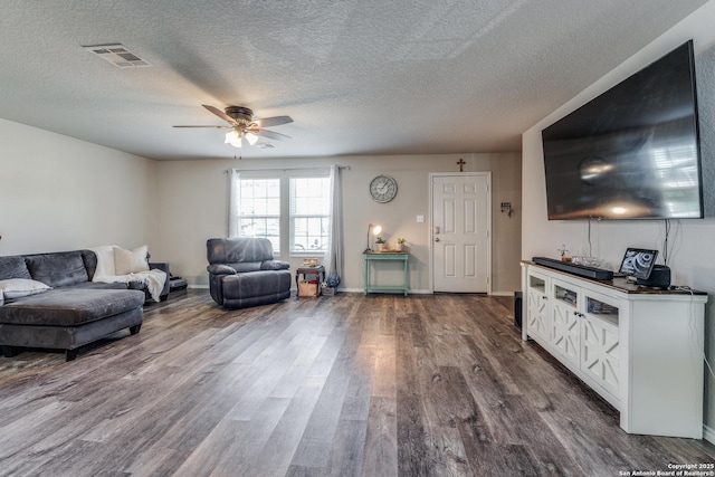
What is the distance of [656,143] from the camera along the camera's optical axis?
1807 millimetres

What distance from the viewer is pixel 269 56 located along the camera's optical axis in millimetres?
2230

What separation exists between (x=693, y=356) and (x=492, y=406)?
1079 millimetres

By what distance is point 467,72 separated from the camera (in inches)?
96.3

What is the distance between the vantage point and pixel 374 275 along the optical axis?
17.7 ft

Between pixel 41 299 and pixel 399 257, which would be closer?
pixel 41 299

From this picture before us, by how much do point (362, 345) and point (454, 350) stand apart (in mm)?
852

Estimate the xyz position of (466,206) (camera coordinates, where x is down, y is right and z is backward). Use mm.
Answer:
(-550, 1849, -5176)

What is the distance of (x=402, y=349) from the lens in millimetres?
2850

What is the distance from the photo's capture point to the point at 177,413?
1.85 metres

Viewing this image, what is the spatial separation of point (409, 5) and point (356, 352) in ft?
8.48

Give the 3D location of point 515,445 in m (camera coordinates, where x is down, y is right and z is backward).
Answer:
(1.07, 0.82, -1.58)

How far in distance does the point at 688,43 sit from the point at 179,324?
15.6 feet

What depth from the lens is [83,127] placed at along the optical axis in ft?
12.8

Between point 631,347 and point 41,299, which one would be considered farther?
point 41,299

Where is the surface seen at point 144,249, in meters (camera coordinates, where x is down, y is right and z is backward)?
(0.18, -3.40, -4.87)

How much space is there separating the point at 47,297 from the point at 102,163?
2.84m

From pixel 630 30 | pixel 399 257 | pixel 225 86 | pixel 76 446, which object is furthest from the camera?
pixel 399 257

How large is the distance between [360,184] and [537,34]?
368cm

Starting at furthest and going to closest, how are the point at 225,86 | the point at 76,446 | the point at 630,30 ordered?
the point at 225,86
the point at 630,30
the point at 76,446

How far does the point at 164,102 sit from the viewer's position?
3059 mm

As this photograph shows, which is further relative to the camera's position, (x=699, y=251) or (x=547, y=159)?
(x=547, y=159)

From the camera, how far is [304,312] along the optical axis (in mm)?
4121
